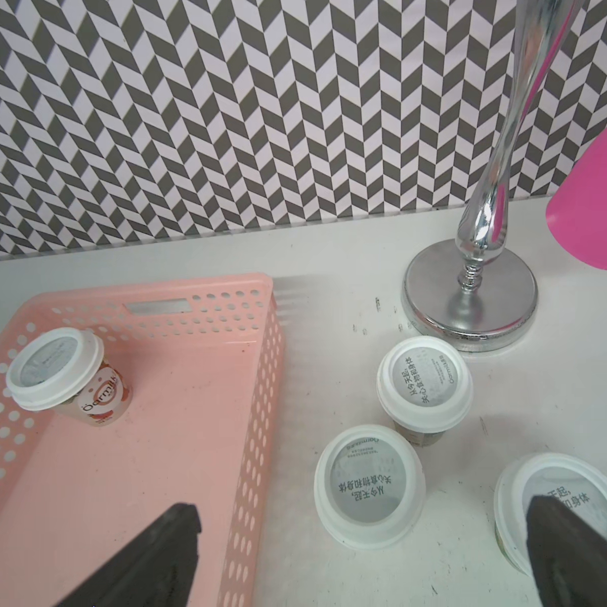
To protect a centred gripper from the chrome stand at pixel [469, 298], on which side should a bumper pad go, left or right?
right
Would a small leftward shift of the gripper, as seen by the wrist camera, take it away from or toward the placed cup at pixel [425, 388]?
away from
